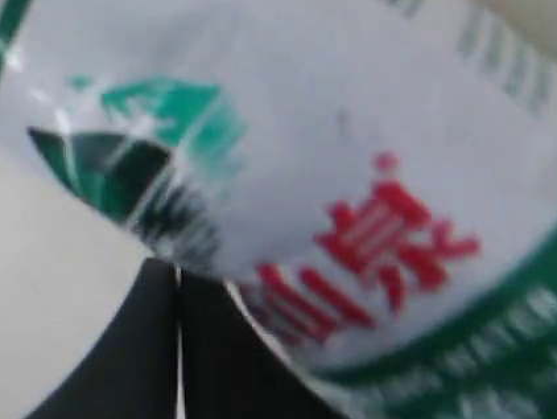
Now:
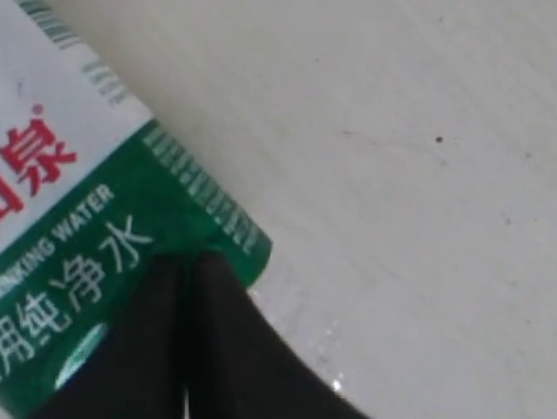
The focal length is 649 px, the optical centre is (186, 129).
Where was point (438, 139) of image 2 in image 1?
out of view
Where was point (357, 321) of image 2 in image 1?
out of view
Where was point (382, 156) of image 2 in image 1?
out of view
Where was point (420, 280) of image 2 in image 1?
out of view
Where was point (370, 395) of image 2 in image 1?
out of view
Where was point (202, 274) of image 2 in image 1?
on the gripper
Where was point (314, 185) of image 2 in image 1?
out of view
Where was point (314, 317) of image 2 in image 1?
out of view
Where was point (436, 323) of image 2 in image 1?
out of view
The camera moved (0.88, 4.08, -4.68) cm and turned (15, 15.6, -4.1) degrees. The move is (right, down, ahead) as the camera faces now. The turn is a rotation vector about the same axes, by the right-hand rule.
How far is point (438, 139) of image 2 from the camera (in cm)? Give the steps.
In image 1: out of view, so can't triangulate
Depth ≈ 15.3 cm
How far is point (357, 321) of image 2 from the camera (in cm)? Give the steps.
In image 1: out of view, so can't triangulate
Depth ≈ 15.9 cm
